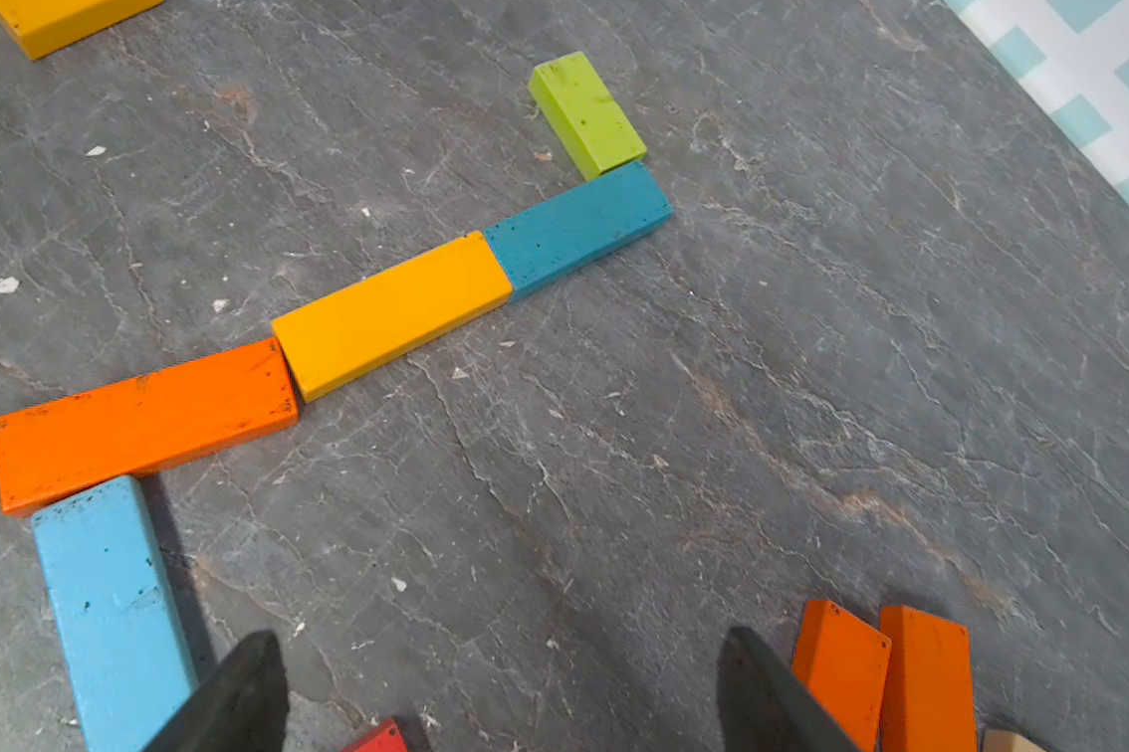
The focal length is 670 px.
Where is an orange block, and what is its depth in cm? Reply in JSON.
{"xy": [141, 422], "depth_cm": 22.2}
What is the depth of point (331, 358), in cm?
24.5
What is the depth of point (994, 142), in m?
0.42
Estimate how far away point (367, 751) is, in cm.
20.2
